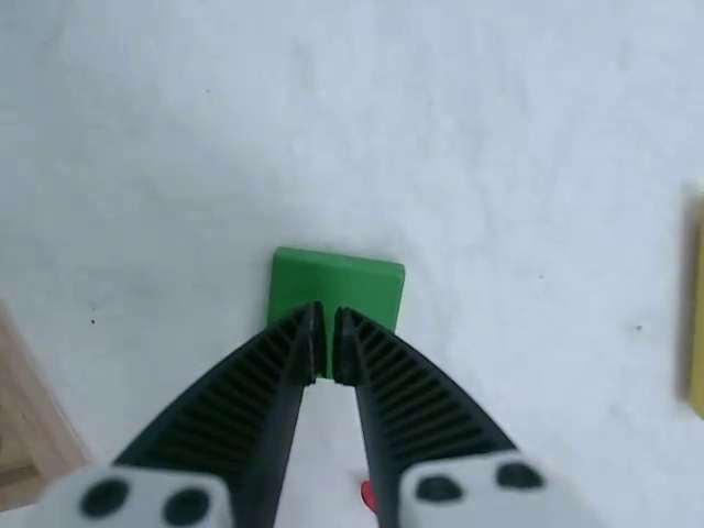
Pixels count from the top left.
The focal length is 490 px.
What is the Euclidean distance between the surface at (303, 294) and the green square @ (336, 287)? Answer: 9 mm.
Is the green square @ (336, 287) less than 70 mm away from where the picture was taken? True or false? Answer: False.
The surface at (465, 96) is how far from the camera? Answer: 126 mm.
For this image, determine the depth of the surface at (303, 294). Answer: 136 mm.
Judging from the image, how far is the surface at (465, 96) from the surface at (268, 122)? Answer: 51 mm.
does the camera sit more than 60 mm from the surface at (664, 267)
True or false? Answer: True.
please estimate depth for the surface at (7, 460) Answer: 159 mm.
What's the camera depth reading for the surface at (268, 122)? Answer: 129 mm.
